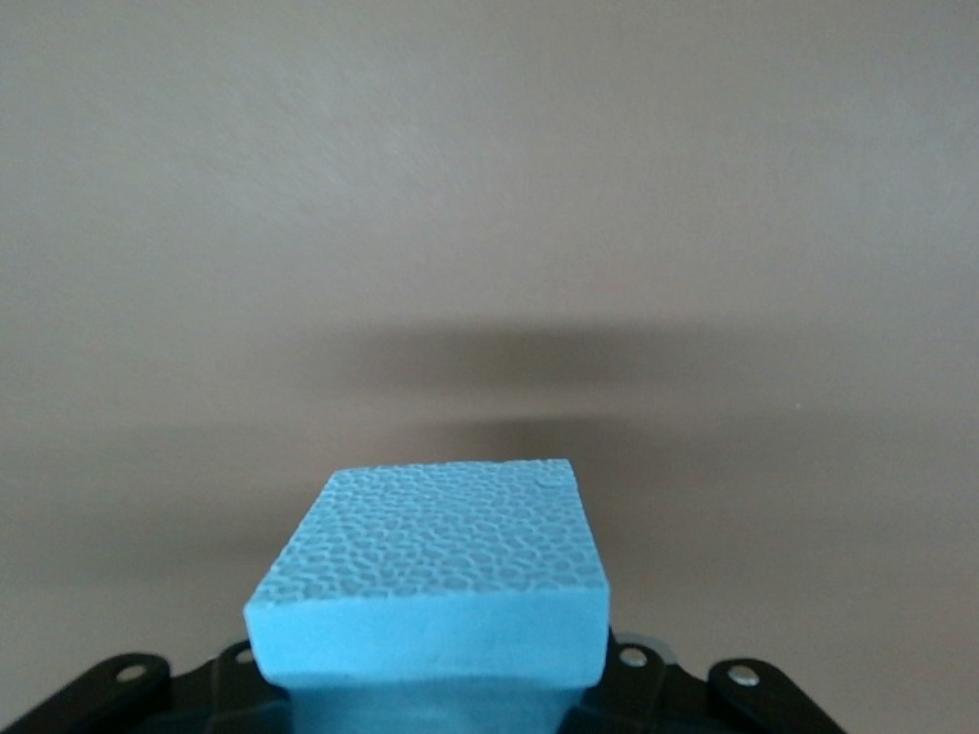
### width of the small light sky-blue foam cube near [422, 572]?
Probably around 6 cm.

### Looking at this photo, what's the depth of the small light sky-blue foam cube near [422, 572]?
Somewhere near 11 cm.

